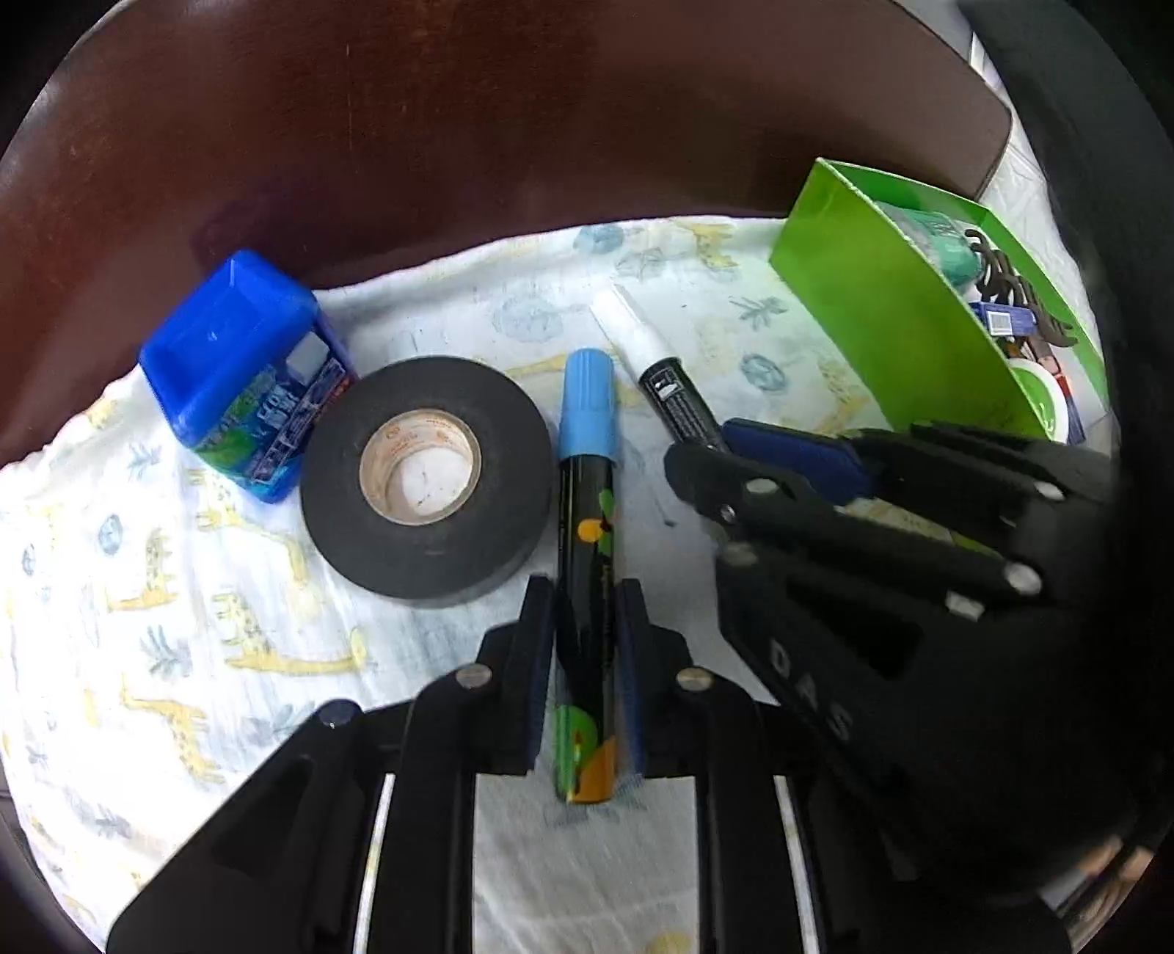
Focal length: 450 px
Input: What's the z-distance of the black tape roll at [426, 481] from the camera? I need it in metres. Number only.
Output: 0.132
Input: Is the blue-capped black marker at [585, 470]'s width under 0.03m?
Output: Yes.
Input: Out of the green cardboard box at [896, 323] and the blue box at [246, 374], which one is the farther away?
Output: green cardboard box
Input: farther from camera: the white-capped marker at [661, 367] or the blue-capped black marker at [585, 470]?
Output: white-capped marker
